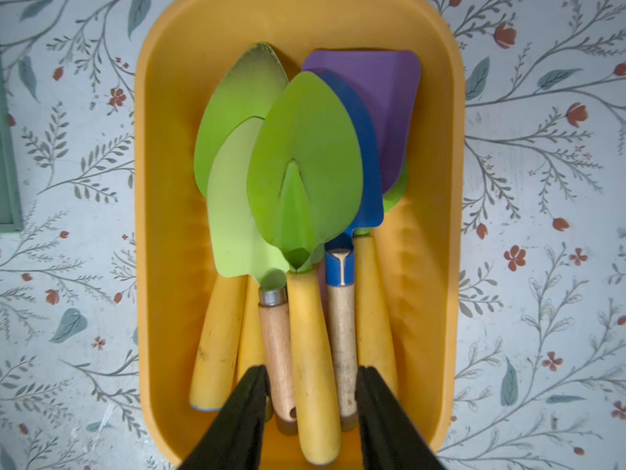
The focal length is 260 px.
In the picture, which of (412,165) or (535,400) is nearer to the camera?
(412,165)

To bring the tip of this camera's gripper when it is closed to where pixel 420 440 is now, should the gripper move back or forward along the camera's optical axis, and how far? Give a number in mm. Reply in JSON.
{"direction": "back", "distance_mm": 32}

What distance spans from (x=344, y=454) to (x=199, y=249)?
0.148m

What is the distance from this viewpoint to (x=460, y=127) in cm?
12.7

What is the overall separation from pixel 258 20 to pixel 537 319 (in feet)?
0.888

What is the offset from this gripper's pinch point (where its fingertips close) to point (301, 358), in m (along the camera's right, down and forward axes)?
(-0.008, 0.014, 0.050)

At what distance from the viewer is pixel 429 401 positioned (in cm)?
14.8

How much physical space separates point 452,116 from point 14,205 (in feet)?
1.012

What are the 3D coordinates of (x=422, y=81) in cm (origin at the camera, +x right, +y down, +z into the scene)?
(6.3, -8.2, 14.8)

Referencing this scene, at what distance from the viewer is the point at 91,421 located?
0.217 m

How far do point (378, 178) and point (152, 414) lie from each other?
6.76 inches

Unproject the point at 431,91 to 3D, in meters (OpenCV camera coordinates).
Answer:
(0.065, -0.074, 0.142)

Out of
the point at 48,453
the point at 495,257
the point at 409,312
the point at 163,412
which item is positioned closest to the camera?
the point at 163,412

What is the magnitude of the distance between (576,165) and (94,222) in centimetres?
36.7

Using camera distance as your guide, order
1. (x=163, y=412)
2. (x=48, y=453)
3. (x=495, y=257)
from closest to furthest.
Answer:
(x=163, y=412), (x=495, y=257), (x=48, y=453)

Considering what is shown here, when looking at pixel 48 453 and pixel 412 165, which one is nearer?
pixel 412 165

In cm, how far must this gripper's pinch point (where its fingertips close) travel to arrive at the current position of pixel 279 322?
6.7

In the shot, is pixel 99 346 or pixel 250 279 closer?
pixel 250 279

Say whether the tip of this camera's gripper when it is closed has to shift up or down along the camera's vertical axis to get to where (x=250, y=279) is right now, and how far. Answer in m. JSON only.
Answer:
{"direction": "up", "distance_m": 0.021}

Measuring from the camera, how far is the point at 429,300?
15.1cm

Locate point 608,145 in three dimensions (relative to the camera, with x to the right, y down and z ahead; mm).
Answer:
(216, -61, 189)

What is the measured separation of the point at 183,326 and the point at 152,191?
3.14 inches

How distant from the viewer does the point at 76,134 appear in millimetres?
202

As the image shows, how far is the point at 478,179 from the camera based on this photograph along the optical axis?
194 mm

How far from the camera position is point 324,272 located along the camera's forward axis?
0.556 feet

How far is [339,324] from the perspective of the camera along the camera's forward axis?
162 millimetres

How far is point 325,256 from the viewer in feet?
0.535
